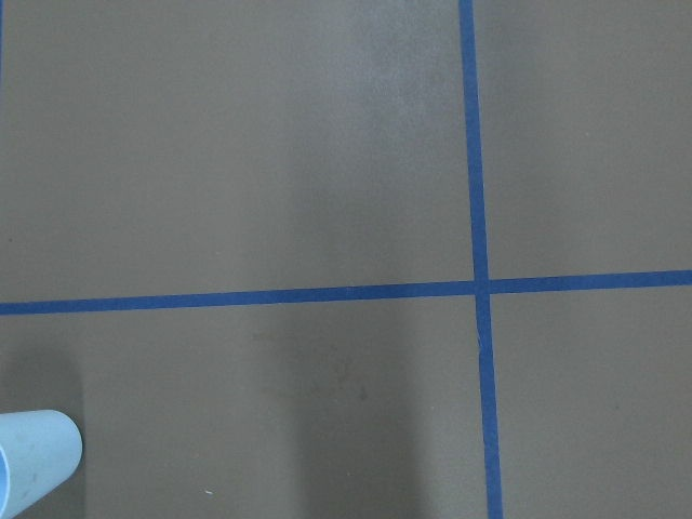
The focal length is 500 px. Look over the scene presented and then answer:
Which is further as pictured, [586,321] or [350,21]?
[350,21]

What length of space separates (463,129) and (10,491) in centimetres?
41.3

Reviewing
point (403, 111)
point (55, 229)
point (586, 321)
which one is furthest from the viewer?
point (55, 229)

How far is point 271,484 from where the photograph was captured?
1.268 ft

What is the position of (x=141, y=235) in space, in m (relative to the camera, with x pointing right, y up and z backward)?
(-0.177, 0.019, -0.430)

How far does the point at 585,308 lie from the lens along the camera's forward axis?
36.2cm

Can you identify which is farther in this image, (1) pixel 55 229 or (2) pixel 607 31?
(1) pixel 55 229

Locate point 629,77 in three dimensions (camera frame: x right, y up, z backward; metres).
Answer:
(0.214, 0.136, -0.375)

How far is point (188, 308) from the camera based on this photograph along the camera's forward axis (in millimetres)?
415

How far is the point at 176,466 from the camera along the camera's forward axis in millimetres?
401

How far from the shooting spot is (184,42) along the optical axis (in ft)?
1.460

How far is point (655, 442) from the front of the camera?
0.345 m

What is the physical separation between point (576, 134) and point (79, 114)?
1.402 feet

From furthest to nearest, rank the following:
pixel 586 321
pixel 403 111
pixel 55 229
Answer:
pixel 55 229 > pixel 403 111 > pixel 586 321

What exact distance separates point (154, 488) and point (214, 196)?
0.243 metres

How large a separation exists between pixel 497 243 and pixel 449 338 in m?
0.081

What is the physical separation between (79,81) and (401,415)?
0.412 metres

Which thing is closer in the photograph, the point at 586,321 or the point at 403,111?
the point at 586,321

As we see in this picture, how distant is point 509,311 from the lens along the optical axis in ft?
1.217

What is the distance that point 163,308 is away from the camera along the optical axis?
41.8 cm

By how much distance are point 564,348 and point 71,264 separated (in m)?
0.412

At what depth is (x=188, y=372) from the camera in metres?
0.408

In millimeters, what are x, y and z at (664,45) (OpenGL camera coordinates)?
(240, 160, -374)
